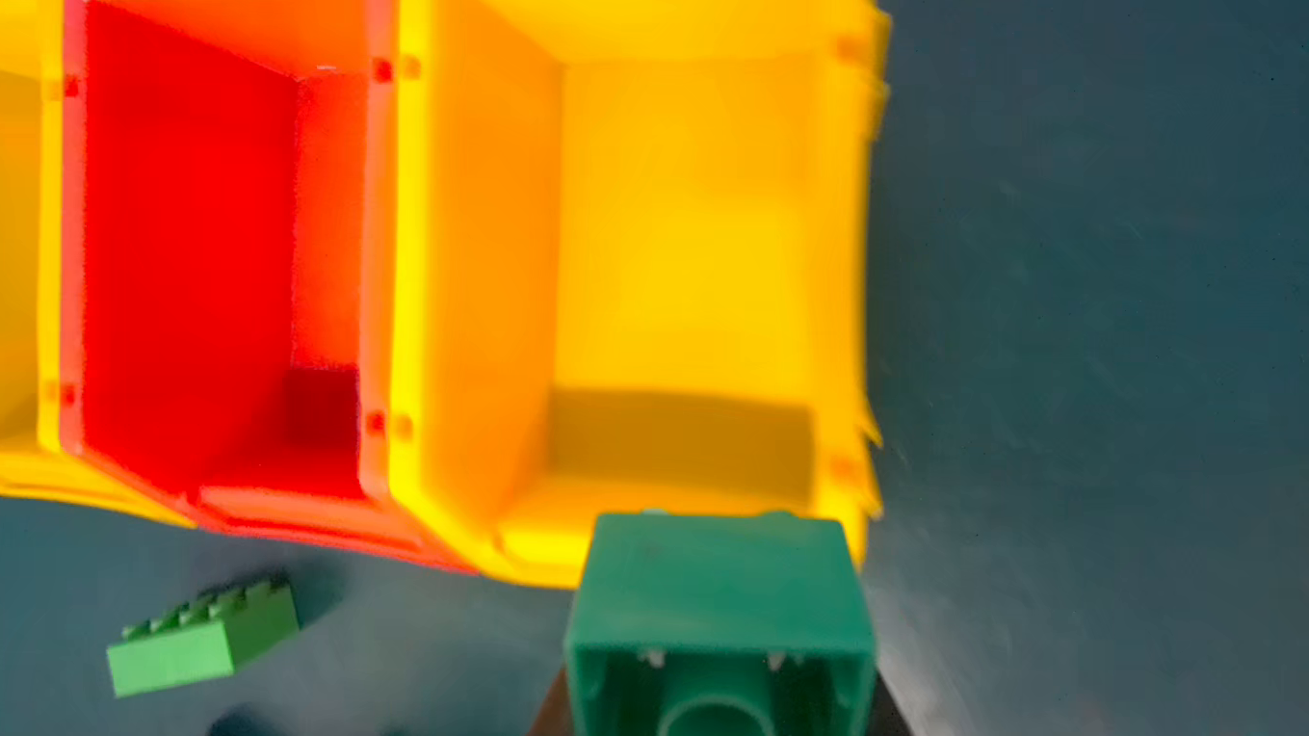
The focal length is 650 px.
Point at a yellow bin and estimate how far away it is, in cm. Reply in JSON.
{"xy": [641, 71], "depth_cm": 23.0}
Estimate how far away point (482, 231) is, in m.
0.193
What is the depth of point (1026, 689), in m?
0.209
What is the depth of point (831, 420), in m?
0.153
